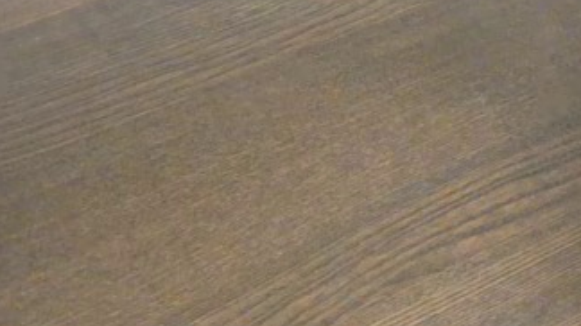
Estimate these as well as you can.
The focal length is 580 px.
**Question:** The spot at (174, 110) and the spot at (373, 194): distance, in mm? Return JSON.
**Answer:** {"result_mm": 138}

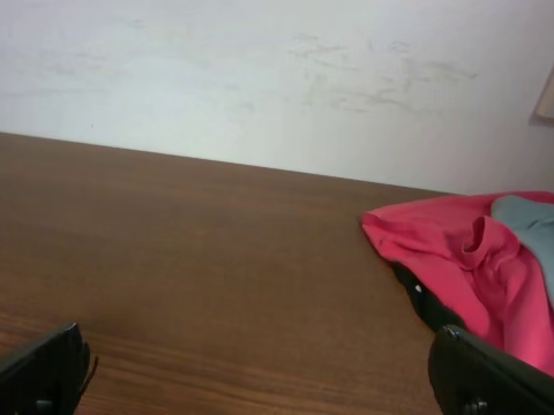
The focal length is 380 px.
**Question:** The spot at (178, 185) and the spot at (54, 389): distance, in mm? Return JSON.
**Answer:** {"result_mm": 476}

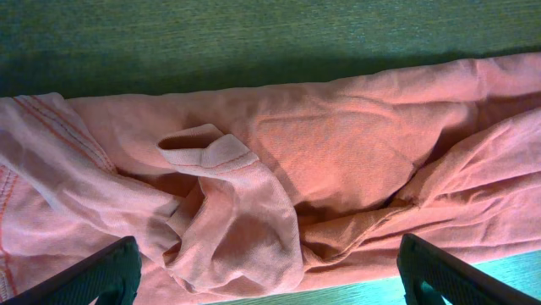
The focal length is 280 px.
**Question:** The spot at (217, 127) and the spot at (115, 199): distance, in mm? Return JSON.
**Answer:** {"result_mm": 63}

